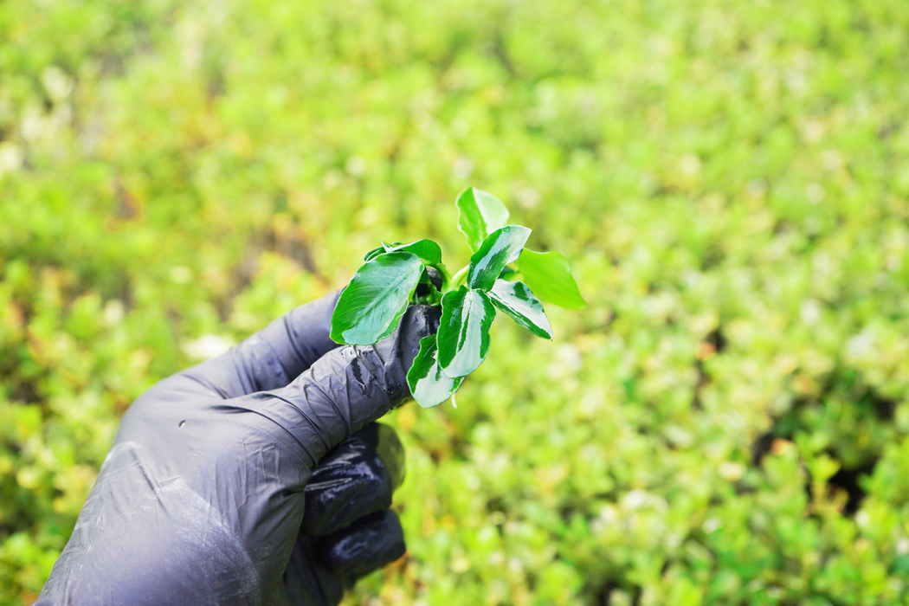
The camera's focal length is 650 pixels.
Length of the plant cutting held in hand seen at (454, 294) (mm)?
Roughly 78 millimeters.
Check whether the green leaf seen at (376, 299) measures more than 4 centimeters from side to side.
nope
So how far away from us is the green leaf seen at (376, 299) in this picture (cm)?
Maybe 20.7 centimeters.
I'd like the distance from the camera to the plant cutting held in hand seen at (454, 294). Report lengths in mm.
Looks like 206 millimeters.
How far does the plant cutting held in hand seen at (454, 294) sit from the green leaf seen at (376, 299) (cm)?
Estimated: 2.5 centimeters.
